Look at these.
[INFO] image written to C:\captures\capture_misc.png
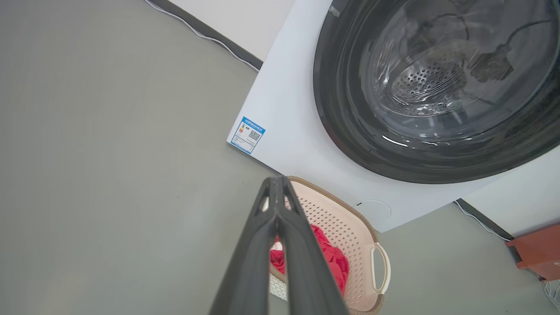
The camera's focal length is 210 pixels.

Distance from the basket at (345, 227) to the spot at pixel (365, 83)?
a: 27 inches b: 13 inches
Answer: b
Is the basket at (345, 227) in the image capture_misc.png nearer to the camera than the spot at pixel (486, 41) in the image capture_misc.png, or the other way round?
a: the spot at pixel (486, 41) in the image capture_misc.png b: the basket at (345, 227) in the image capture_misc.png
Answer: a
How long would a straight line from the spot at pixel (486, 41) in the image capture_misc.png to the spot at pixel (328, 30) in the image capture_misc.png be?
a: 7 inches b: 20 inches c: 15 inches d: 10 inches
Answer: d
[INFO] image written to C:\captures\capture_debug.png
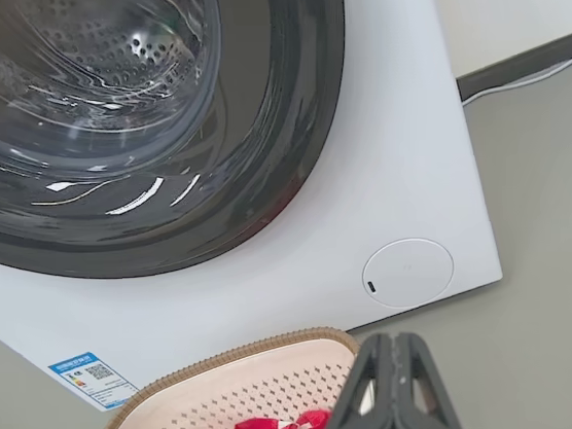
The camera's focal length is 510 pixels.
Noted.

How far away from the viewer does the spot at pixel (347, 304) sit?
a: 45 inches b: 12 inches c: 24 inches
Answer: c
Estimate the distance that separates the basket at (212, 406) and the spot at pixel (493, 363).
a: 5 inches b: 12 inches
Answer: b
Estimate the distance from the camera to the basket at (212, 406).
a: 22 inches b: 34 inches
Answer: a
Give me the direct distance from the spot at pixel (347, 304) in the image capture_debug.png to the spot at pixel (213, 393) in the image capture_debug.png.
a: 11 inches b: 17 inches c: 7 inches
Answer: c
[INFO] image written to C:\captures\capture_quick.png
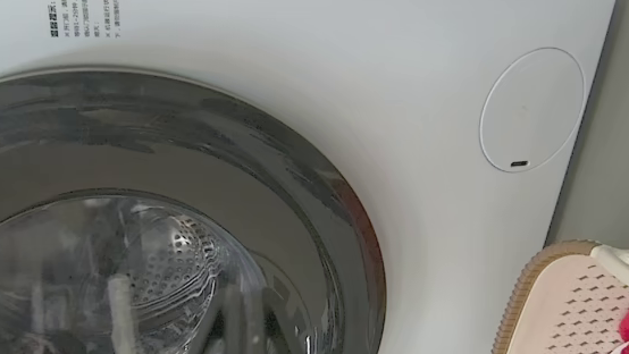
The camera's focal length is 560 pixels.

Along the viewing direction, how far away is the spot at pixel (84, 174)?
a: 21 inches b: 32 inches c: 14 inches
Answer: c
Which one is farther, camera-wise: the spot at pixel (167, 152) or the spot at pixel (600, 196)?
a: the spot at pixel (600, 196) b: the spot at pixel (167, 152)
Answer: a
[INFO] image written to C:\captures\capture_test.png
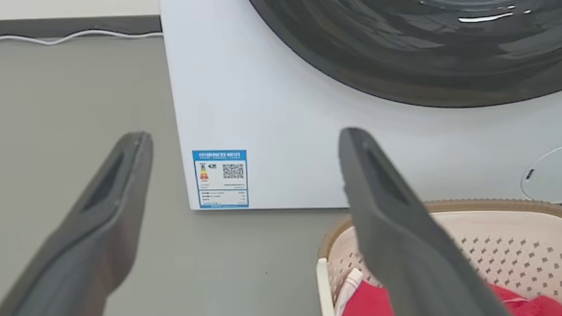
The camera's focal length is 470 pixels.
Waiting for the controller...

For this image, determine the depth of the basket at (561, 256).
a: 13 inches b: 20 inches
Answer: b
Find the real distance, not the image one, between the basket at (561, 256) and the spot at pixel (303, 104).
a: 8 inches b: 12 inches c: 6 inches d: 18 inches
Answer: b
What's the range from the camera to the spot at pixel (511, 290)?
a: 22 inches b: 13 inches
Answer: a
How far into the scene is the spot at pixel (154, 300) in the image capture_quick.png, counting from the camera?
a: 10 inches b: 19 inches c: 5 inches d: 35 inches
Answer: b
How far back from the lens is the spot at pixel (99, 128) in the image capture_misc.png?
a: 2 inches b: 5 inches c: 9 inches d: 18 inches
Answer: d
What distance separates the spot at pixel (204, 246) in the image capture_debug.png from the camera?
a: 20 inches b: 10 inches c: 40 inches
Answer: a
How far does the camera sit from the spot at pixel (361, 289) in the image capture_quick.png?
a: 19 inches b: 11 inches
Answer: a
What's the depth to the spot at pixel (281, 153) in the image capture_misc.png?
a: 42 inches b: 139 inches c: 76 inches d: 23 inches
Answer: d
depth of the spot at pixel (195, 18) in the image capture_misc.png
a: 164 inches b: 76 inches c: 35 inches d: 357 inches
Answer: c
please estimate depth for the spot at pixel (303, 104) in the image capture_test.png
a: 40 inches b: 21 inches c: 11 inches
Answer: b
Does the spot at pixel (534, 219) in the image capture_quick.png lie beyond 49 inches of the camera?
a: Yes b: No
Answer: b
